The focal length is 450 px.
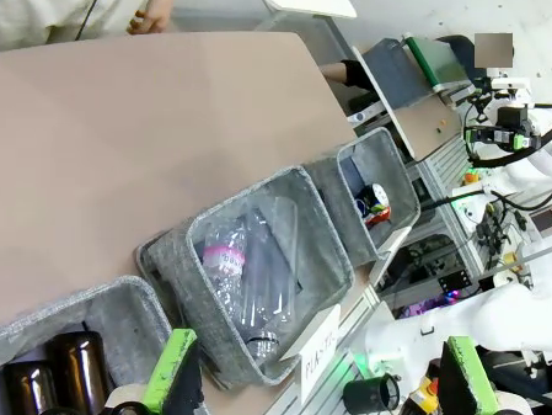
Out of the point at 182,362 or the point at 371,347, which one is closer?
the point at 182,362

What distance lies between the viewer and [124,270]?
521 mm

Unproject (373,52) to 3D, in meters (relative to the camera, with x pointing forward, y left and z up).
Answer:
(1.783, -0.406, 0.660)

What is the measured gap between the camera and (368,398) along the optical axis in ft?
2.878

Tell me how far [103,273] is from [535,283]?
2.000m

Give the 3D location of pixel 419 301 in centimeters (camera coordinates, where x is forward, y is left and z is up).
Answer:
(233.5, -79.4, -51.2)

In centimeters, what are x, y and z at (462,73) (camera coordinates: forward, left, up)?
(234.1, -106.8, 78.6)

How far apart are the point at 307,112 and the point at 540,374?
6.331ft

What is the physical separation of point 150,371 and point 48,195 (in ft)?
0.781

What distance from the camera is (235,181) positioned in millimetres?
724

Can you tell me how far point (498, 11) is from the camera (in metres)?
2.898

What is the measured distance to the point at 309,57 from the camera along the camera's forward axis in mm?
1084

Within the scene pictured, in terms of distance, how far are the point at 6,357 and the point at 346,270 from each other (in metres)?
0.512

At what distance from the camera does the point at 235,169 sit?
0.736 meters

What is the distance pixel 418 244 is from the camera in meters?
2.421

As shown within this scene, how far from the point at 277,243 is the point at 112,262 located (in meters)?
0.292

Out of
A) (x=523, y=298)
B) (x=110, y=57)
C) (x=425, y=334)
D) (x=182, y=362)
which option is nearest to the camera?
(x=182, y=362)

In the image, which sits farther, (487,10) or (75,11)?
(487,10)

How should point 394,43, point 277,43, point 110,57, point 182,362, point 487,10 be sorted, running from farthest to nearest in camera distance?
point 487,10, point 394,43, point 277,43, point 110,57, point 182,362

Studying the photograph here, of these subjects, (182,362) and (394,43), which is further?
(394,43)

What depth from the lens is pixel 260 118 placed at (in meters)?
0.838

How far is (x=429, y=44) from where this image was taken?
2.020 m

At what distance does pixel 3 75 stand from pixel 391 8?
3437 mm
